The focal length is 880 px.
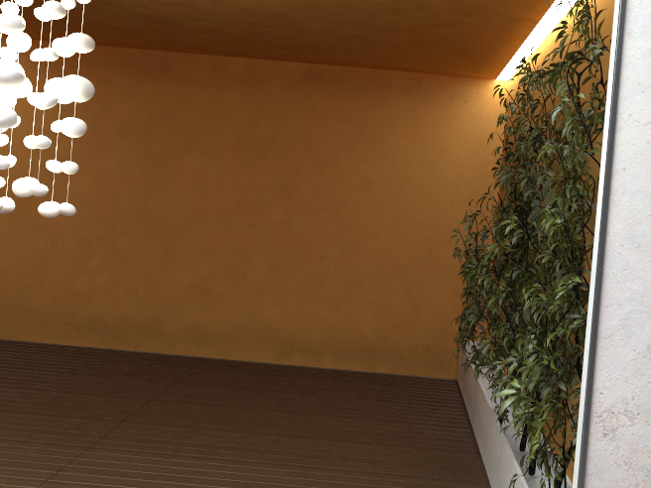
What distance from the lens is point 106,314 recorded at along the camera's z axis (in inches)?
354

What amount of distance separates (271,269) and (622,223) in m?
6.09

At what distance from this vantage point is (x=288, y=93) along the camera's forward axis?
344 inches

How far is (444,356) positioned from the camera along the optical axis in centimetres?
872

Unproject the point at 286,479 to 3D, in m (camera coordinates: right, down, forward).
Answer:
(-0.23, 1.38, 5.28)

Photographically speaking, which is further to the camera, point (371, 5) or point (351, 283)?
point (351, 283)

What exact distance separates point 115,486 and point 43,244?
4562 millimetres

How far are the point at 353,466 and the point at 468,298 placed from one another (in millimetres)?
1440

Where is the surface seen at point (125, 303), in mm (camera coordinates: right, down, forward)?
(-1979, 582, 8969)

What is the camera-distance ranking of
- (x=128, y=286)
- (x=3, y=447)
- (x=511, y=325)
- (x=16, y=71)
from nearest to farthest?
(x=16, y=71) → (x=511, y=325) → (x=3, y=447) → (x=128, y=286)

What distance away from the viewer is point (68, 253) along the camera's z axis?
9.00 m

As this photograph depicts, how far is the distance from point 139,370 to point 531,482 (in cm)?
431

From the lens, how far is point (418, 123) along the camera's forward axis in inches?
340

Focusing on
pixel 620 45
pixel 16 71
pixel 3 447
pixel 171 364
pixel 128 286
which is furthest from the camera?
pixel 128 286

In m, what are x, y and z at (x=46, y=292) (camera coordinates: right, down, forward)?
(-2.77, 0.47, 9.03)

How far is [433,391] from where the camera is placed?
8.03 meters

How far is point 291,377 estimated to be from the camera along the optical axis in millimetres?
8200

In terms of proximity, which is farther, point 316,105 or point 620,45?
point 316,105

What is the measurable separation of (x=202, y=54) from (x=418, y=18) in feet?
10.7

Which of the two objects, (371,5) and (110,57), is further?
(110,57)

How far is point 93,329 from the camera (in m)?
9.01

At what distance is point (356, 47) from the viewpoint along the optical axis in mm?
7506

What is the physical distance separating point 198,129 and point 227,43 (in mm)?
1157
